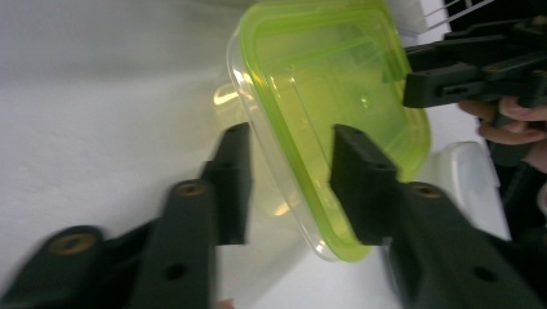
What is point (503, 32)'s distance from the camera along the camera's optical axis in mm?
212

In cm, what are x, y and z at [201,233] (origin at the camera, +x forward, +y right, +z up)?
(5.6, -1.4, -1.6)

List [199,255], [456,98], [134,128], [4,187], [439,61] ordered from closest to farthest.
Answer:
[199,255]
[4,187]
[134,128]
[456,98]
[439,61]

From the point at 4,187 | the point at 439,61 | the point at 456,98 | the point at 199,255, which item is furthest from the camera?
the point at 439,61

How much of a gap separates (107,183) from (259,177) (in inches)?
2.85

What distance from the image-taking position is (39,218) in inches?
3.43

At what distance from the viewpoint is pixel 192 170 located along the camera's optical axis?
0.125m

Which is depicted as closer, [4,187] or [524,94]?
[4,187]

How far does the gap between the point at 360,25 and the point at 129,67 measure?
0.450 feet

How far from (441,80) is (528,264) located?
0.139 m

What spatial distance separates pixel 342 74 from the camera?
17.4 cm

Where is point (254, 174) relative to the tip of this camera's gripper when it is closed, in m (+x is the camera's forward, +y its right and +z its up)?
(0.037, -0.020, -0.008)

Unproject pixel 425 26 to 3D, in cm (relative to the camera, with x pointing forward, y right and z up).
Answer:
(37.1, 20.2, 17.2)

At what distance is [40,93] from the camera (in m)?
0.093

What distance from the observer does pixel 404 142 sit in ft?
0.626

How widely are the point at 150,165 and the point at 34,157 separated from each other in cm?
3.6

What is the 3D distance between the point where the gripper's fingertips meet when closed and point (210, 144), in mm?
47

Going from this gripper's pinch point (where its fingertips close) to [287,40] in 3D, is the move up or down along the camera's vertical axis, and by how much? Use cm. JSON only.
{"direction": "up", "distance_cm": 6.1}

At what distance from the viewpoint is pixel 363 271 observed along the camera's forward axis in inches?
7.85

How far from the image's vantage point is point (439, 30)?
1.617 feet

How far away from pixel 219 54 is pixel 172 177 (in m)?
0.071

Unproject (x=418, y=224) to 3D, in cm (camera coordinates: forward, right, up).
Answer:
(6.4, 3.3, -1.6)

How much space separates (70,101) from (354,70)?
0.151 metres

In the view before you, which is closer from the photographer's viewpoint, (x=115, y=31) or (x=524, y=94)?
(x=115, y=31)

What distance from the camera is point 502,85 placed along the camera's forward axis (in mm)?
169

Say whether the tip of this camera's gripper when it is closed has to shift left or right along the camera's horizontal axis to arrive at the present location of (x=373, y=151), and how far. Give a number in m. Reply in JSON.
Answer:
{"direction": "right", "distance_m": 0.021}
